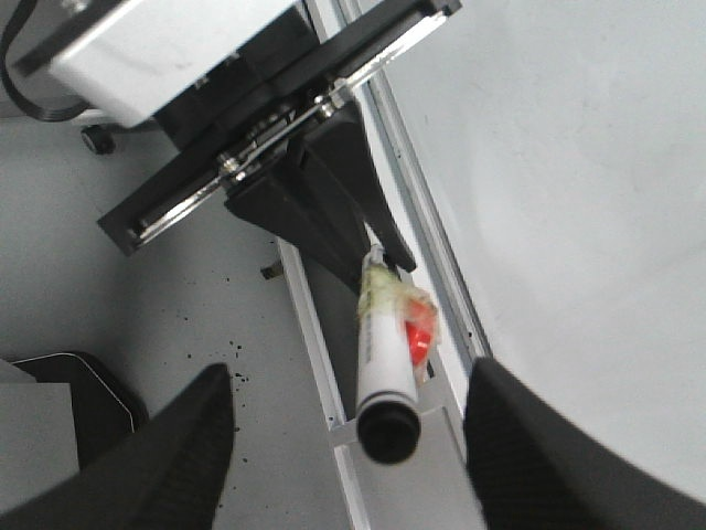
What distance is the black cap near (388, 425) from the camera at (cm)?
Depth: 11.8 cm.
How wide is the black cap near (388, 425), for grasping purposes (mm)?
It measures about 14 mm.
